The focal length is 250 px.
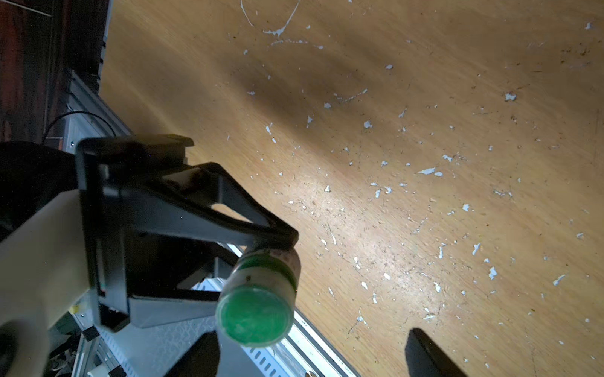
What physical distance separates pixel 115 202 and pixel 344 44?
0.241 metres

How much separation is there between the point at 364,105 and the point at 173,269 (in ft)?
0.717

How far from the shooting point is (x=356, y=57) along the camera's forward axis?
259 millimetres

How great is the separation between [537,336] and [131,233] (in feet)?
1.064

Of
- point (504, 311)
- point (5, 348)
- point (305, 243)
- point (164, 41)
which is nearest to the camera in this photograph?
point (5, 348)

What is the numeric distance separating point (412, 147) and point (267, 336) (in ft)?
0.688

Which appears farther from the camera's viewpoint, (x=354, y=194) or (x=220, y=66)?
(x=220, y=66)

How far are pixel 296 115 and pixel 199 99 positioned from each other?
0.159m

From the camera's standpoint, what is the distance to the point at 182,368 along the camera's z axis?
7.5cm

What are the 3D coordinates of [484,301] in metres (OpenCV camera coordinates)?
(0.173, 0.100, 0.232)

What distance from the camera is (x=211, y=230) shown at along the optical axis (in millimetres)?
121

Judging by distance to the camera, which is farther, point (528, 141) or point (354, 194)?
point (354, 194)

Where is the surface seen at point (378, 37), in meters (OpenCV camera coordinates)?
(0.073, -0.134, 0.247)

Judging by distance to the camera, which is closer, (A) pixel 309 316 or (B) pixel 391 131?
(B) pixel 391 131

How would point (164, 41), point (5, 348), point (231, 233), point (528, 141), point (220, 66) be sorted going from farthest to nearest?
point (164, 41) > point (220, 66) > point (528, 141) > point (231, 233) > point (5, 348)

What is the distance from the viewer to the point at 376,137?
26.0cm

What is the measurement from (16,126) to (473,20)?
739 millimetres

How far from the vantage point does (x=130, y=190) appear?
116 mm

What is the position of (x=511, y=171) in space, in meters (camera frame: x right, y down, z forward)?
(0.177, -0.013, 0.211)

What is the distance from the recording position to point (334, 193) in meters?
0.290

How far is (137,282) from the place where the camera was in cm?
13.6

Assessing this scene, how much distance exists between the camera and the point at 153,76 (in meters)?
0.406

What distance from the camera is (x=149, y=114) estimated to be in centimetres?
42.5
